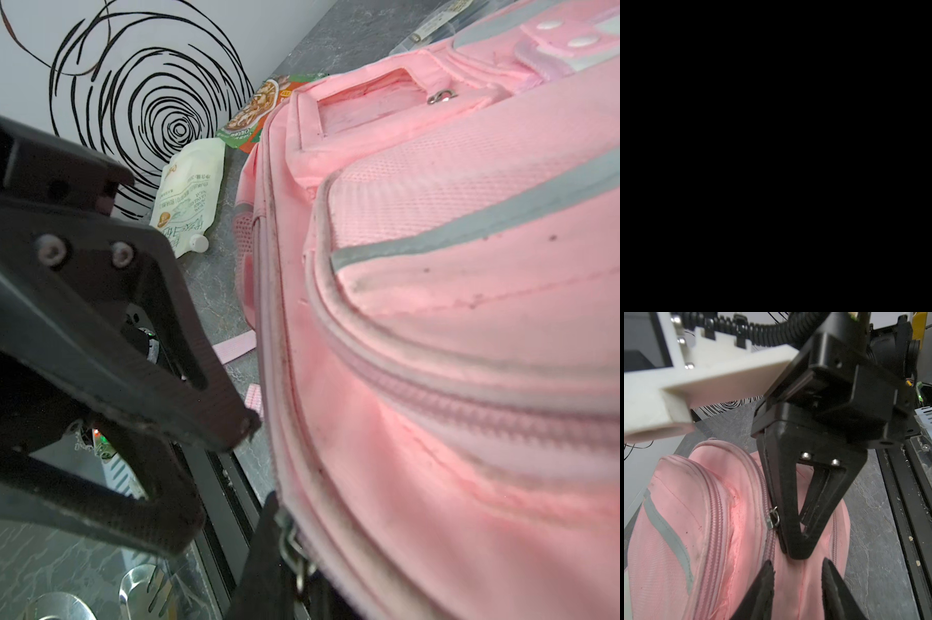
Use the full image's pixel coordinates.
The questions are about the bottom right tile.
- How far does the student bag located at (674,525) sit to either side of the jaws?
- It's 93 mm to the left.
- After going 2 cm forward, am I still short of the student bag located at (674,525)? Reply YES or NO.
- YES
